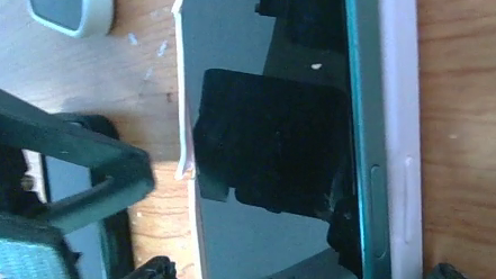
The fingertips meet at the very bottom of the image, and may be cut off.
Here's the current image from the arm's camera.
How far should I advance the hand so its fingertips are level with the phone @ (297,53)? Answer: The phone @ (297,53): 2.2 cm.
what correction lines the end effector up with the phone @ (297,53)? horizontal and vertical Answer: Just 0.2 cm left and 4.3 cm up.
